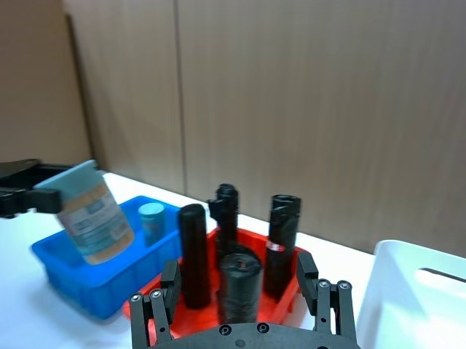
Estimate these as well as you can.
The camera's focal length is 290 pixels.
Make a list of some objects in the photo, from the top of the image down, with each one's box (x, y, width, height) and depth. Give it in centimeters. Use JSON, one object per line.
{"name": "black cylinder", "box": [208, 183, 31, 84], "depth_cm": 46.7}
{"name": "black cylinder", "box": [264, 195, 37, 105], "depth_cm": 41.7}
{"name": "blue plastic basket", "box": [31, 196, 150, 124], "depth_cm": 39.3}
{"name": "small blue bottle", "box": [138, 203, 27, 43], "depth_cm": 54.4}
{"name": "black cylinder", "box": [178, 204, 32, 105], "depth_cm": 41.1}
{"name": "red plastic basket", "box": [123, 229, 180, 116], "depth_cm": 41.6}
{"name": "white plastic bin", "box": [357, 241, 109, 108], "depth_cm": 42.3}
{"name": "black cylinder", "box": [218, 246, 44, 78], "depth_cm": 27.9}

